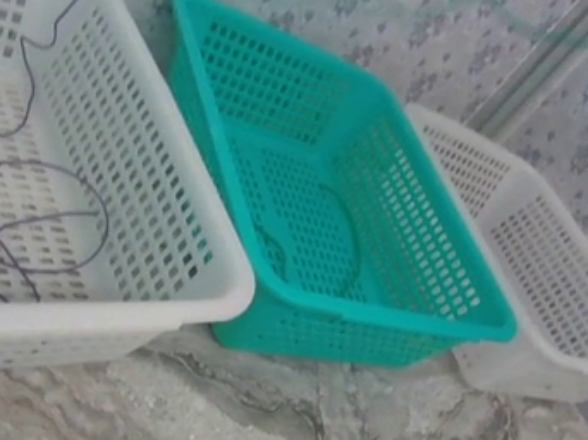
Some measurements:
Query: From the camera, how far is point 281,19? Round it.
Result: Estimated at 69 cm.
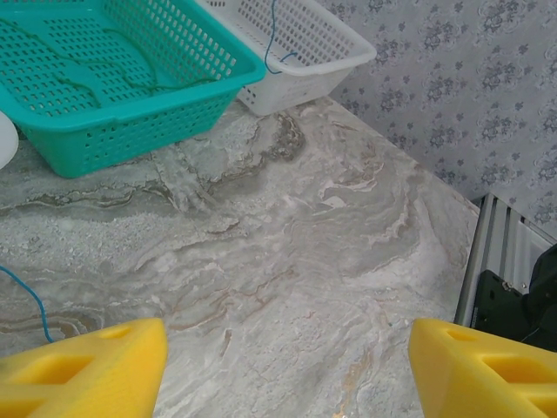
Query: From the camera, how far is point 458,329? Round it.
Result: Estimated at 8 cm.
